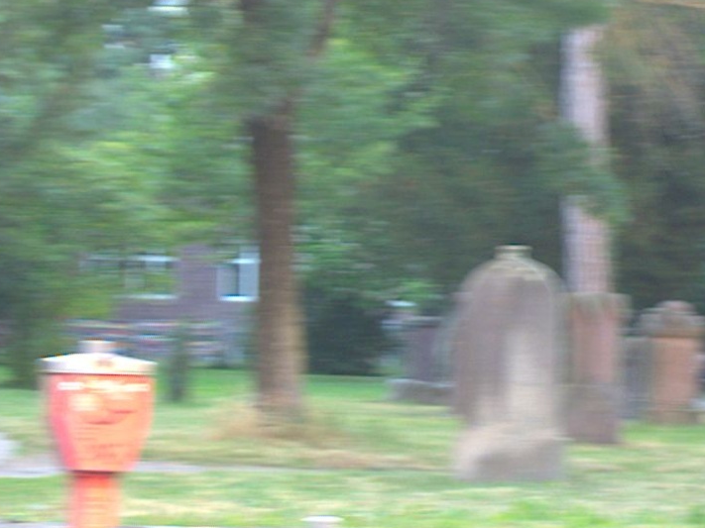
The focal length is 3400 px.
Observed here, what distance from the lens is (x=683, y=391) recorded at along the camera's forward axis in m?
40.6

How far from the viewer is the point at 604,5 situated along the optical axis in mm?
28353

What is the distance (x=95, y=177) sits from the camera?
196 feet

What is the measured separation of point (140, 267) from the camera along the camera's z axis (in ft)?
191
